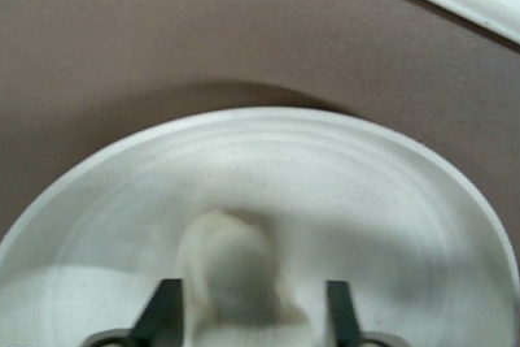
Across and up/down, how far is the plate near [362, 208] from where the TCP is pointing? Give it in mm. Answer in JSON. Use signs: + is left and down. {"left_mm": -39, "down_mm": -35}
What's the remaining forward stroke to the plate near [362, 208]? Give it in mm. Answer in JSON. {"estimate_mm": 21}
